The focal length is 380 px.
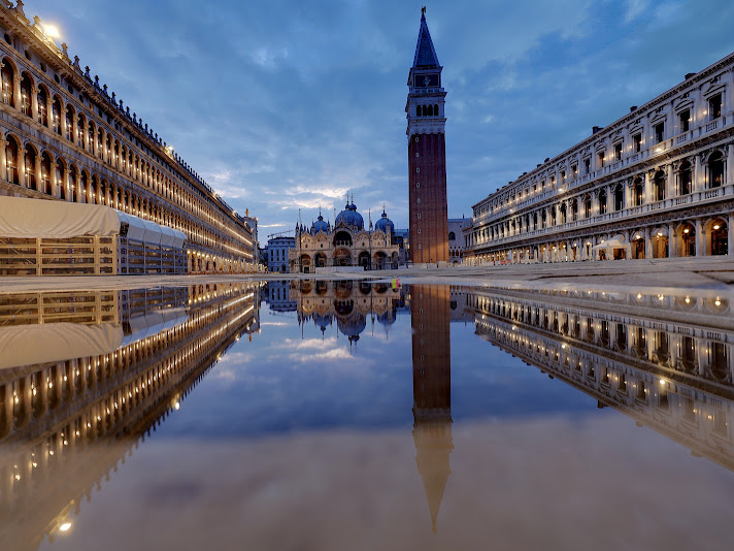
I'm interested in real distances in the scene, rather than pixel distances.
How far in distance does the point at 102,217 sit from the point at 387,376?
20.0 metres

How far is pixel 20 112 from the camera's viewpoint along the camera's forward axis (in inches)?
759

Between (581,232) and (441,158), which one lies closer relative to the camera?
(581,232)

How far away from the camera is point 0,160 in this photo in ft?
59.1

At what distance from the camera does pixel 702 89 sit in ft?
87.7

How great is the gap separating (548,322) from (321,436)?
10.7 ft

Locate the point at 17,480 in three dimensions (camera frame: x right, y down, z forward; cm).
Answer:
(-93, 54, 101)

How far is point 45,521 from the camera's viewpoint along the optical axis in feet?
2.88

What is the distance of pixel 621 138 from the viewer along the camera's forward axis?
35376 mm

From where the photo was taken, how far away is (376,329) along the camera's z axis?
370cm

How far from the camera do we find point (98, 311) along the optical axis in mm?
5147

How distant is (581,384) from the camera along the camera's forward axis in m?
1.89

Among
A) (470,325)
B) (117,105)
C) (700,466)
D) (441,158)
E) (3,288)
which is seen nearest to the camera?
(700,466)

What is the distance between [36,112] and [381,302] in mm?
25325

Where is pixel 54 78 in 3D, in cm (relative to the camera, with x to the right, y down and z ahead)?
(-1898, -1191, 2313)

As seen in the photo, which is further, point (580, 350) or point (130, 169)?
point (130, 169)

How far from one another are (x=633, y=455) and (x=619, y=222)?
39865 mm

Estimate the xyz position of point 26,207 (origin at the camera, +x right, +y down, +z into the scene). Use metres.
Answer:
(-14.17, -2.81, 15.86)

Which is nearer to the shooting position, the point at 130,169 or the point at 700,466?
the point at 700,466

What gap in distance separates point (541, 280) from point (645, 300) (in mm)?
8419

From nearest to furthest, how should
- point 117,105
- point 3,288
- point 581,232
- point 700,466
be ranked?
point 700,466 < point 3,288 < point 117,105 < point 581,232

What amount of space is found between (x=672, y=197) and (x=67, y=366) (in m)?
36.8

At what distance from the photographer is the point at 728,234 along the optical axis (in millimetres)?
24308
